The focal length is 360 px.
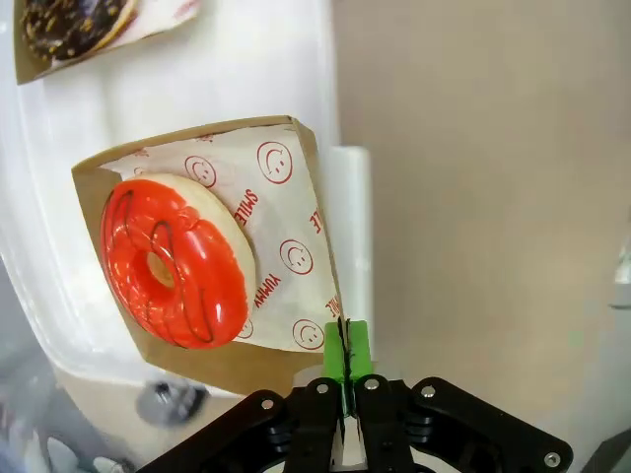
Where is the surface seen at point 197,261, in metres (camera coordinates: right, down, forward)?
(-0.047, 0.008, 0.138)

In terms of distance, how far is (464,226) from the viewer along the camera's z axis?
0.741ft

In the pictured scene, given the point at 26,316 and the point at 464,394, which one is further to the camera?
the point at 26,316

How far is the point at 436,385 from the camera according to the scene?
0.319 ft

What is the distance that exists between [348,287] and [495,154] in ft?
0.420

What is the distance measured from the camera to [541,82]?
0.182 metres

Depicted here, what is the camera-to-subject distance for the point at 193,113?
197 millimetres

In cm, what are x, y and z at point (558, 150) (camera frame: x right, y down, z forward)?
(16.8, -6.3, 20.0)

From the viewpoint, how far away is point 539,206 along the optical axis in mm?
217

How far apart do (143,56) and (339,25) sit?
0.396 ft

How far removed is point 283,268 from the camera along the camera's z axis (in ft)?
0.508

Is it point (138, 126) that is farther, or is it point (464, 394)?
point (138, 126)

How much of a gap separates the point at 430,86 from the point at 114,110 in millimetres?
200

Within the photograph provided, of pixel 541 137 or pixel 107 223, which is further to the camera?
pixel 541 137

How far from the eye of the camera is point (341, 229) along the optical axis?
205 mm

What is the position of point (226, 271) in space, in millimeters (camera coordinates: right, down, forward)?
(-36, 12, 140)

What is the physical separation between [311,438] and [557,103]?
0.790ft

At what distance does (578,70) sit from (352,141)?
0.559 feet

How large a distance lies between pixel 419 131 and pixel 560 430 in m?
0.406

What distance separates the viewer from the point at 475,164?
0.684ft

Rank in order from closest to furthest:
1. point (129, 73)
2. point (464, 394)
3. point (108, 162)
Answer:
1. point (464, 394)
2. point (108, 162)
3. point (129, 73)

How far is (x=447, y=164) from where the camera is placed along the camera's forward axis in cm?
21.0

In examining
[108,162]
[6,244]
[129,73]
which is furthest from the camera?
[6,244]
